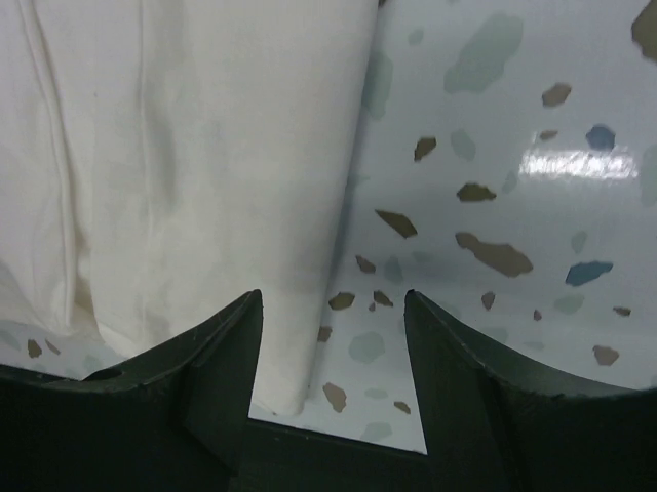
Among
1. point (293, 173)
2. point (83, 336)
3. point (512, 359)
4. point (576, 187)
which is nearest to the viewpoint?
point (512, 359)

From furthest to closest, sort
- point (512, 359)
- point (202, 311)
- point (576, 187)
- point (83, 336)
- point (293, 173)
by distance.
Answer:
point (83, 336)
point (202, 311)
point (293, 173)
point (576, 187)
point (512, 359)

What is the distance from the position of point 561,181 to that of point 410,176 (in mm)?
52

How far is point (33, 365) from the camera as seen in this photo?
286mm

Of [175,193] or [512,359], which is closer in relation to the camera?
[512,359]

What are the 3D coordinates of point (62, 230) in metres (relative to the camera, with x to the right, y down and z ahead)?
(-0.147, -0.012, 0.214)

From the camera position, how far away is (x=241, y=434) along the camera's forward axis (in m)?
0.117

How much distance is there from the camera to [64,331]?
222 mm

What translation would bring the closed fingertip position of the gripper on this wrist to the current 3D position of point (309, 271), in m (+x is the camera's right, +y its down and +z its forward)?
(-0.011, -0.009, 0.034)

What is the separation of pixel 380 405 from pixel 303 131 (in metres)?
0.142

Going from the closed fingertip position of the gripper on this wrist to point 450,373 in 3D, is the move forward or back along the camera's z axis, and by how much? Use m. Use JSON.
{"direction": "back", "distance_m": 0.058}

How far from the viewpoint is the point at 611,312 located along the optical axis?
0.153m

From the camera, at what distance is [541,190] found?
5.54 inches

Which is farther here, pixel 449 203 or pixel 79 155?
pixel 79 155

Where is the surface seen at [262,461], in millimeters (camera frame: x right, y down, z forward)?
(-47, 133, 254)

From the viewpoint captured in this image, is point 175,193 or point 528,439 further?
point 175,193

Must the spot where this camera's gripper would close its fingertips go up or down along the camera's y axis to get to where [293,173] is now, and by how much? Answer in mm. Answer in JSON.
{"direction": "up", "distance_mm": 50}

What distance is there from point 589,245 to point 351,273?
92 mm

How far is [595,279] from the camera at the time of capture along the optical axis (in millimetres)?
149

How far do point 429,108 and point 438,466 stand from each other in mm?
111

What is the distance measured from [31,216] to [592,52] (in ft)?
0.870

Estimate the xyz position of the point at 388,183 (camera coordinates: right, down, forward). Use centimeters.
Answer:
(2.0, -2.6, 15.5)

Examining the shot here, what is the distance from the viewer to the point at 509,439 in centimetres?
6.1

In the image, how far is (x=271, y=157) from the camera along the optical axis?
0.163 metres

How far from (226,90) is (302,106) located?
0.031 meters

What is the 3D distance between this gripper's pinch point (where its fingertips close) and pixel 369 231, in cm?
3.5

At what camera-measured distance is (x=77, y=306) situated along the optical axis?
8.63 inches
